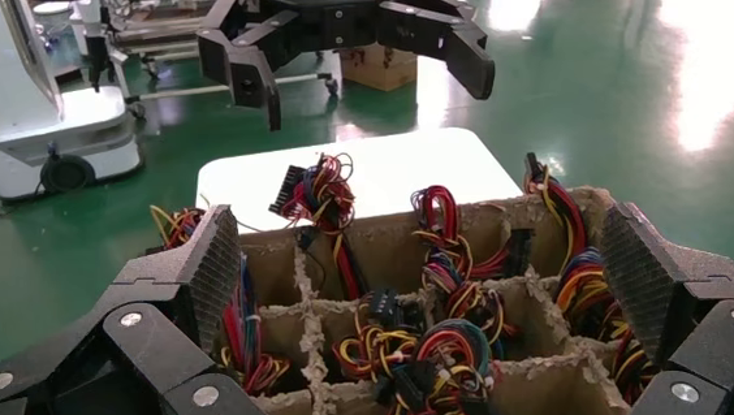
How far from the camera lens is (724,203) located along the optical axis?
2.155 meters

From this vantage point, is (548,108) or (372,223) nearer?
(372,223)

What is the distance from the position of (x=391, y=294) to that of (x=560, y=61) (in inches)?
129.29

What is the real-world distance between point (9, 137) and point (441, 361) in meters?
2.353

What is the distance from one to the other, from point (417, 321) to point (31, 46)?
2.248m

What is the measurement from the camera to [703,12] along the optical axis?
4.011 m

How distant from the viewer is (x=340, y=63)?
3.320m

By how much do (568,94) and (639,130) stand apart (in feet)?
1.578

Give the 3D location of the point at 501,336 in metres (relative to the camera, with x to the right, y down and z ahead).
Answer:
(0.107, 0.102, 0.451)

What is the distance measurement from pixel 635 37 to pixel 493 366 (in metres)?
3.874

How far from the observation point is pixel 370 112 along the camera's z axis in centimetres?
295.6

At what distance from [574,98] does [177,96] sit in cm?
217.2

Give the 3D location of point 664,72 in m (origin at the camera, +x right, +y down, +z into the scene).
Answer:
(1.703, -0.776, 3.172)

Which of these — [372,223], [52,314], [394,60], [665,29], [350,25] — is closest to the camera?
[350,25]

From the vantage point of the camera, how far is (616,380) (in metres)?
0.395

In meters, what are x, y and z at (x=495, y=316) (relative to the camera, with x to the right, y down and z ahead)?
(0.096, 0.081, 0.424)

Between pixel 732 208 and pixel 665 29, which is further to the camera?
pixel 665 29

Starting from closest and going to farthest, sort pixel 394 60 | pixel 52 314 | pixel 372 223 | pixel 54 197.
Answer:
1. pixel 372 223
2. pixel 52 314
3. pixel 54 197
4. pixel 394 60

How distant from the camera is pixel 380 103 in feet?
9.936

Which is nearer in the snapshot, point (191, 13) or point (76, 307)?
point (76, 307)

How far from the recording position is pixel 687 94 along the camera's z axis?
2.933m

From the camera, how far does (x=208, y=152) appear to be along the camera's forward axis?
2681 millimetres

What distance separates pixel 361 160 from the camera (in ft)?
3.670
